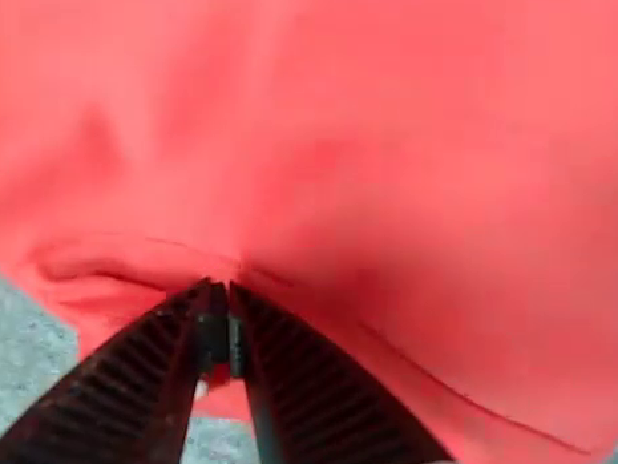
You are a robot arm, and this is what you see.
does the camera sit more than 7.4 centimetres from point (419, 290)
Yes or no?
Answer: Yes.
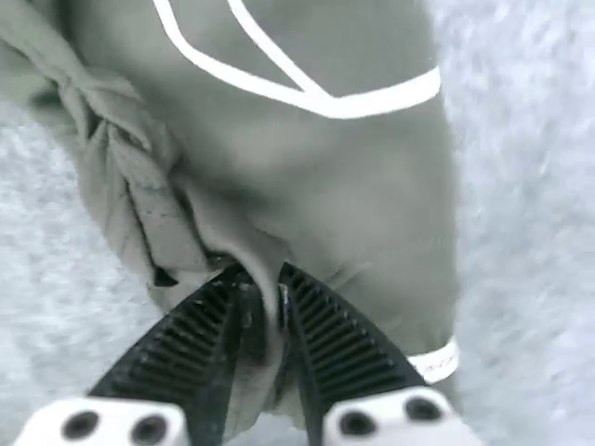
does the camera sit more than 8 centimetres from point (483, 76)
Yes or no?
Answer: Yes.
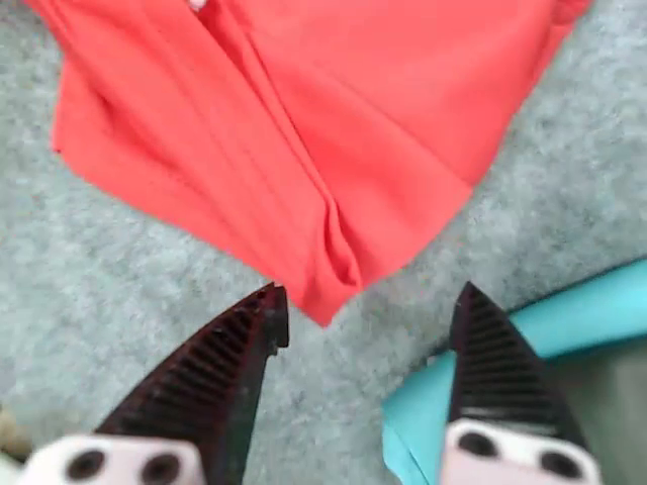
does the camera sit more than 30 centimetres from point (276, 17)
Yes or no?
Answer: No.
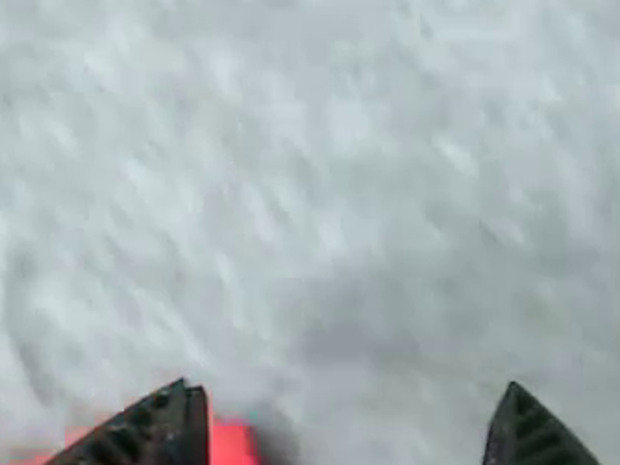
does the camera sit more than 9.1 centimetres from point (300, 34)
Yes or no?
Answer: Yes.
